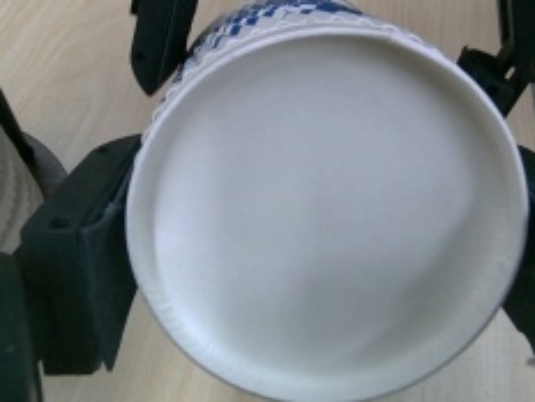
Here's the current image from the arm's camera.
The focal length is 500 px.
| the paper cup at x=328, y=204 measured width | 60mm |
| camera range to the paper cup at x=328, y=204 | 79mm |
